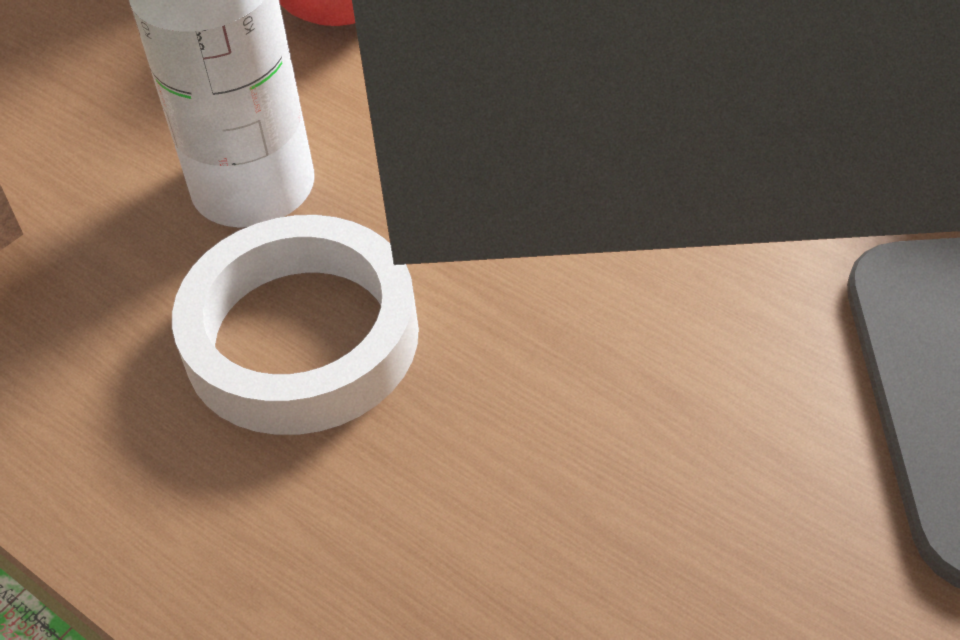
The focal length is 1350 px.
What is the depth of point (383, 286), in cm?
57.2
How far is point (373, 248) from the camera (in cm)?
58.7
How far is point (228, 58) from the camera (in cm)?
55.7
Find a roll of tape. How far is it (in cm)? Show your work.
Location: (312, 390)
Edges: (176, 343), (414, 307)
Apparent size = √((414 - 176)² + (343 - 307)²) = 241 px
True size ≈ 9.9 cm
Distance from the camera = focal length · true size / apparent size = 1350 · 9.9 / 241 = 55.5 cm
